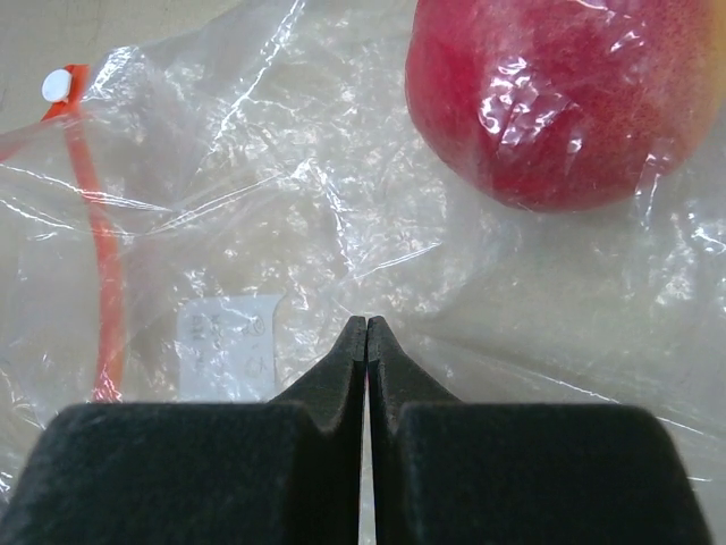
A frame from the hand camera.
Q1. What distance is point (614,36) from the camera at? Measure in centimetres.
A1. 8.4 cm.

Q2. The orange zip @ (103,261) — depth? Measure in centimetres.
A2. 23.6 cm.

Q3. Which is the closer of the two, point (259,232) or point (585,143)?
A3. Point (585,143).

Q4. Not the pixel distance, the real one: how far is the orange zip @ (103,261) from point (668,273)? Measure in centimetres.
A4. 25.5 cm.

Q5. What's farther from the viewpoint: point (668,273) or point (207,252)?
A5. Point (207,252).

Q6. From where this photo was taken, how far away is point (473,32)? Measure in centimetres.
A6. 9.4 cm.

